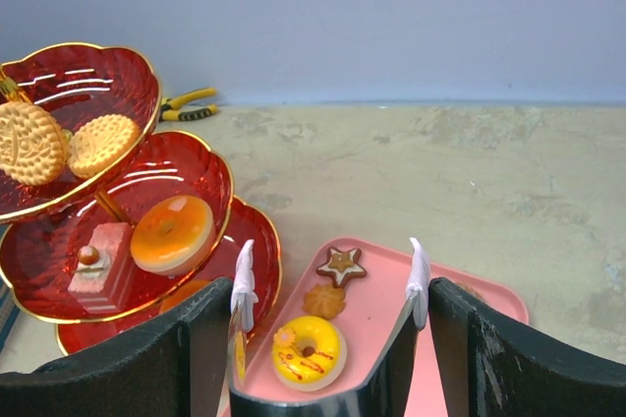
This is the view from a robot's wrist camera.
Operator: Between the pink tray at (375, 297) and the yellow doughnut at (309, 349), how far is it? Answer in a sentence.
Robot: As the crow flies, the yellow doughnut at (309, 349) to the pink tray at (375, 297) is 8.7cm.
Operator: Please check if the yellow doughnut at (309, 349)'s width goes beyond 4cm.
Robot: Yes
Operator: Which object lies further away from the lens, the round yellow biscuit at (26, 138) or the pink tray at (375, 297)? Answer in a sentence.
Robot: Of the round yellow biscuit at (26, 138) and the pink tray at (375, 297), the camera is farther from the pink tray.
